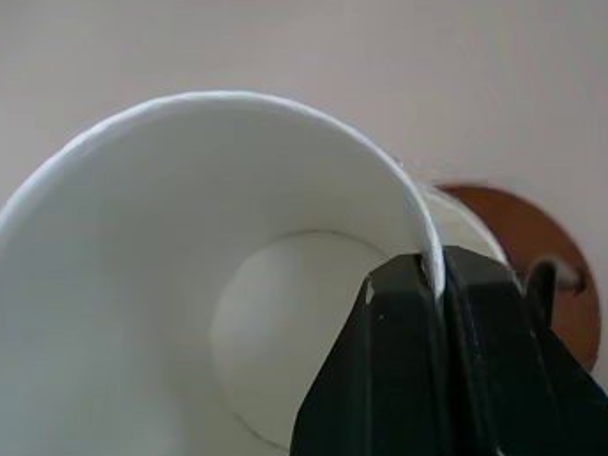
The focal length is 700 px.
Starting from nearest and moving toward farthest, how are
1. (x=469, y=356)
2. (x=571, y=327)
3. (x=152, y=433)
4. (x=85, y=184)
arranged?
(x=469, y=356)
(x=85, y=184)
(x=152, y=433)
(x=571, y=327)

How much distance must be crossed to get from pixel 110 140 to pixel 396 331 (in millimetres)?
44

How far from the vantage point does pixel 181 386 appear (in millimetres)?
143

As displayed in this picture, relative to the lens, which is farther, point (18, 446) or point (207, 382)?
point (207, 382)

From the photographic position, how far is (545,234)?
0.262 metres

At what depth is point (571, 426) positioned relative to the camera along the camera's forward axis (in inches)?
2.42

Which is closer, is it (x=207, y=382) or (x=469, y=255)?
(x=469, y=255)

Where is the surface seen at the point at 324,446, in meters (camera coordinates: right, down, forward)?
(0.002, 0.020, 0.064)

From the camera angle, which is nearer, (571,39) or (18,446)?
(18,446)

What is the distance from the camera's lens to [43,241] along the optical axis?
0.094 meters

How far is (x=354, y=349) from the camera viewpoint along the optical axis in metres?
0.072

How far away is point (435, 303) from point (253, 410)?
8.3cm

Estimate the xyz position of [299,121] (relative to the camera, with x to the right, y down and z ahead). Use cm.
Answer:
(0.0, -1.4, 9.0)

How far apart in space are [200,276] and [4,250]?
60mm

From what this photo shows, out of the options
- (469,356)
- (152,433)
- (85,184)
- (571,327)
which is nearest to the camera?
(469,356)

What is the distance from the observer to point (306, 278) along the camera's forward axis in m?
0.152

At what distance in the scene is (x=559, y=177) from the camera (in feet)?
0.856

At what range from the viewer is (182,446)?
135 mm

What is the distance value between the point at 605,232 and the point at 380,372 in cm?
21.5

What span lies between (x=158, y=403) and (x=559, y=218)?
0.181m

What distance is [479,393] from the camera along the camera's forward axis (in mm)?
65

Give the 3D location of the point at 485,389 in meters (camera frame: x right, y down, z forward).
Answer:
(0.017, 0.015, 0.065)
